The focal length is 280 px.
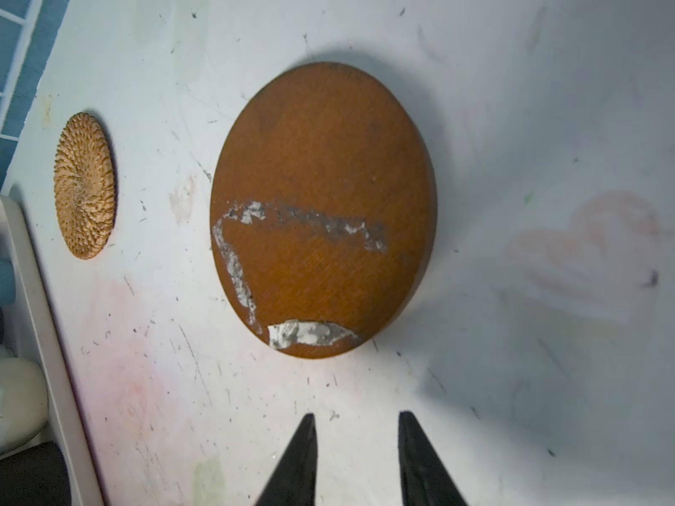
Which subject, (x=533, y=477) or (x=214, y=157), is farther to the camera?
(x=214, y=157)

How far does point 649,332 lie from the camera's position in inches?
2.77

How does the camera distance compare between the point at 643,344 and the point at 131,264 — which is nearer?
the point at 643,344

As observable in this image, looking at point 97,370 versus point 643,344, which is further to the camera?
point 97,370

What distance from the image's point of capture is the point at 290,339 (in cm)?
12.2

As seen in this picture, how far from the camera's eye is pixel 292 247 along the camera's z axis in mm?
122

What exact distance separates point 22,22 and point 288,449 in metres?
0.435

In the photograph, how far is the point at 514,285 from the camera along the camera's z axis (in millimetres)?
87

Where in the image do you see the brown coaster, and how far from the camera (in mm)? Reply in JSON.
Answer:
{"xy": [323, 197], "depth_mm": 114}

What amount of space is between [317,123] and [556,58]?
79 mm

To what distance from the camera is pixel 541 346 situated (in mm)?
84

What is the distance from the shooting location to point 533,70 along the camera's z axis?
8.5 centimetres

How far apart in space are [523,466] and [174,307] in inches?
7.66

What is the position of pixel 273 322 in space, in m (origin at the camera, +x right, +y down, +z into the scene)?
(-0.028, 0.029, 0.127)

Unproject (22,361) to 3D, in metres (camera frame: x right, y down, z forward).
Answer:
(-0.331, 0.107, 0.317)

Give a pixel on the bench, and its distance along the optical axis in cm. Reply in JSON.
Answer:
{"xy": [578, 131], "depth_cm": 7.9}

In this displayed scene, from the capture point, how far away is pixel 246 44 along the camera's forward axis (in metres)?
0.149

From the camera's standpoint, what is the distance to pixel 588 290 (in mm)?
77

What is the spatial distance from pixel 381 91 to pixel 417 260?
0.184ft
